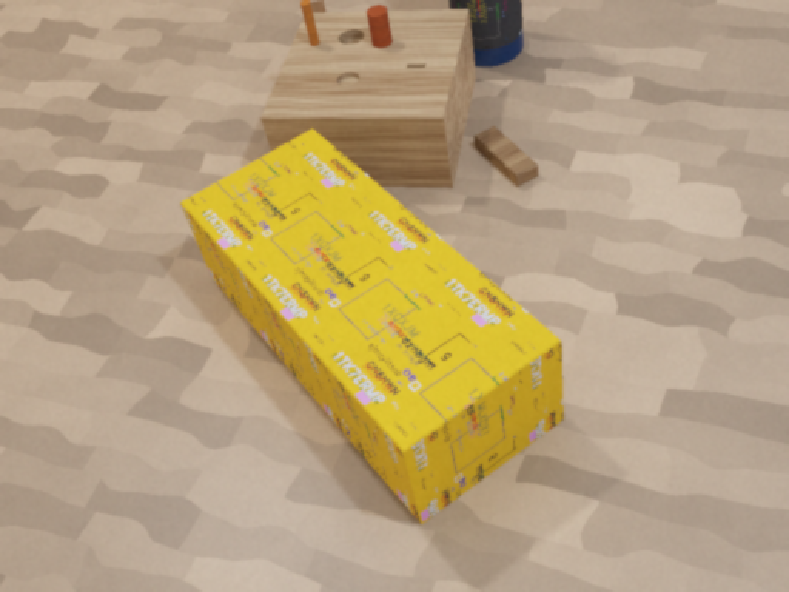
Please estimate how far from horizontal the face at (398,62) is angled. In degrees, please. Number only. 0
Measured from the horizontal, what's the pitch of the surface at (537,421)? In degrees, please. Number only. 90
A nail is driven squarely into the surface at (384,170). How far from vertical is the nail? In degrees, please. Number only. 90
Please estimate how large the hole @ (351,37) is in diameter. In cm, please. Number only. 1.8
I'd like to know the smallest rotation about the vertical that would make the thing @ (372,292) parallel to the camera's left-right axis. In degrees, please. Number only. 54
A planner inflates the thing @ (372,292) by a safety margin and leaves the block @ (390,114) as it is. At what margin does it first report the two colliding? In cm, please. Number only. 2.1
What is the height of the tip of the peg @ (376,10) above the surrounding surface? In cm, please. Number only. 2.4
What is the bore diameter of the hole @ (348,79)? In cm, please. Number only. 1.5
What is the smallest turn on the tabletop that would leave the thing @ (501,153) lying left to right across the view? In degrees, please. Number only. 61
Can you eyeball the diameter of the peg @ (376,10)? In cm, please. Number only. 1.4
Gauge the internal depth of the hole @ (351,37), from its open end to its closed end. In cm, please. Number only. 0.7
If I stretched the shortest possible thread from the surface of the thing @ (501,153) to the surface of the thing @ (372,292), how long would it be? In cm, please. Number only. 9.6
